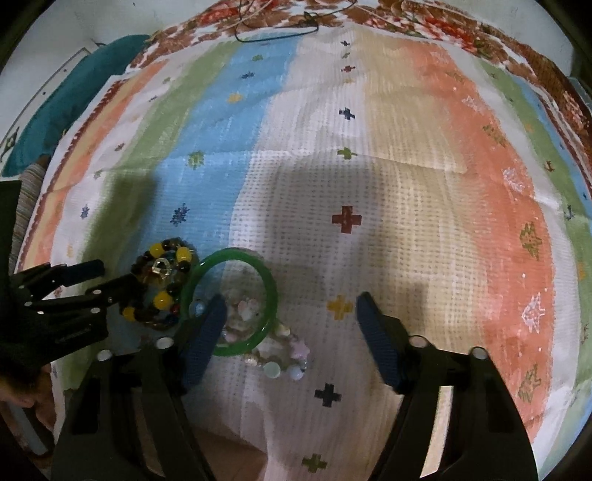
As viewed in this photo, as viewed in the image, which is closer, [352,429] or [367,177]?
[352,429]

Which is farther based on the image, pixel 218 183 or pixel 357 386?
pixel 218 183

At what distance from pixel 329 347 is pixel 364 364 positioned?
0.025m

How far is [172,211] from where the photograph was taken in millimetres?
183

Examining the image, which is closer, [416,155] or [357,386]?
[357,386]

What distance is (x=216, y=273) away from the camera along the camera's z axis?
6.11 inches

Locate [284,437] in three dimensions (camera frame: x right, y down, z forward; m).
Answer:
(-0.007, 0.127, 0.107)

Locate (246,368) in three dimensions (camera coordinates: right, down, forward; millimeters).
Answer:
(-31, 81, 128)

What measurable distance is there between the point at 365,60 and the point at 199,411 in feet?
1.428

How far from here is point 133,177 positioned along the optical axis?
212 mm

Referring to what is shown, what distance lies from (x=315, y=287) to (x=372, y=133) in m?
0.145

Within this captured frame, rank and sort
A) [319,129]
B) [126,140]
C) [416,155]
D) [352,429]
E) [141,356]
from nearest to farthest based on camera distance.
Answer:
[141,356]
[352,429]
[416,155]
[319,129]
[126,140]

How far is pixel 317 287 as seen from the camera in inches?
5.54

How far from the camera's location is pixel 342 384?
4.55 inches

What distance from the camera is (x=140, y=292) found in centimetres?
15.7

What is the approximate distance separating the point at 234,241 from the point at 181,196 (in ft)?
0.257

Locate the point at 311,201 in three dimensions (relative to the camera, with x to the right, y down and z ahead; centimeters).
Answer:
(1.2, -2.9, 16.2)

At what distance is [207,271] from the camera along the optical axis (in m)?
0.157

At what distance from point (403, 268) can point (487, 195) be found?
4.59 inches

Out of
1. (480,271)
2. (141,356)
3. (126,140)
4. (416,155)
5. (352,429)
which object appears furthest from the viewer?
(126,140)

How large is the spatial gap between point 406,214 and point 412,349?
0.344 ft

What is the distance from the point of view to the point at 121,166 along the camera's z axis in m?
0.226

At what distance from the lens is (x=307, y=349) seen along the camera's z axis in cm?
12.7
